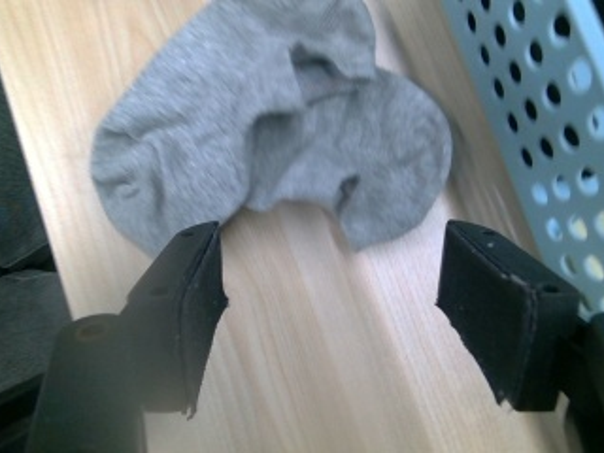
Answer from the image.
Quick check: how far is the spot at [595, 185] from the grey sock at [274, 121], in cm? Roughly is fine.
About 12 centimetres apart.
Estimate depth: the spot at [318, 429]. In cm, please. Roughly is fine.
18 centimetres from the camera.
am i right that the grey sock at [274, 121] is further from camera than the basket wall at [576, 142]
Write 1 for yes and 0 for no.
1
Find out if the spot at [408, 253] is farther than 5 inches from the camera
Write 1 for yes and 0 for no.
1
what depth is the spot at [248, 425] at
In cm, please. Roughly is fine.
About 18 centimetres from the camera.
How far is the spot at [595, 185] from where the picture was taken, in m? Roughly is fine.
Somewhere near 0.13 metres.
